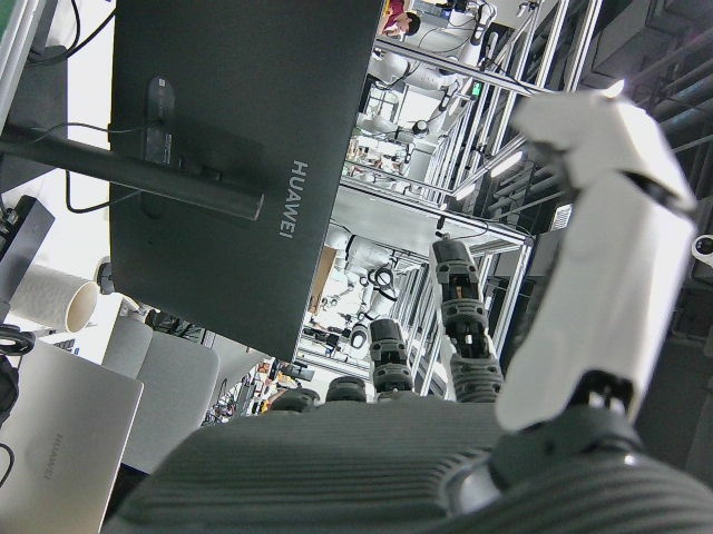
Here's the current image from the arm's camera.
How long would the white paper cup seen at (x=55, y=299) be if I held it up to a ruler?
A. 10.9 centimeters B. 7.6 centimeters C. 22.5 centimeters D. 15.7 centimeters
A
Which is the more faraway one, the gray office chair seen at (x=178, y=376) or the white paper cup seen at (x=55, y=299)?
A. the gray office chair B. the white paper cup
A
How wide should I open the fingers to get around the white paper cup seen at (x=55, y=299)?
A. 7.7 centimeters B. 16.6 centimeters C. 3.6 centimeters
A
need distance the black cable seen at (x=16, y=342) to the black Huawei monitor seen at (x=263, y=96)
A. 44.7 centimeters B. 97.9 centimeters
A
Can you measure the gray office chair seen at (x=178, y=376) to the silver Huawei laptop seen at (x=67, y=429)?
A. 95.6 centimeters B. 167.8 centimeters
A
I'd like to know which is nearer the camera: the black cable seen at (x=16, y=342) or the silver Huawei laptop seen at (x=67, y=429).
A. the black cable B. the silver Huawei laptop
A
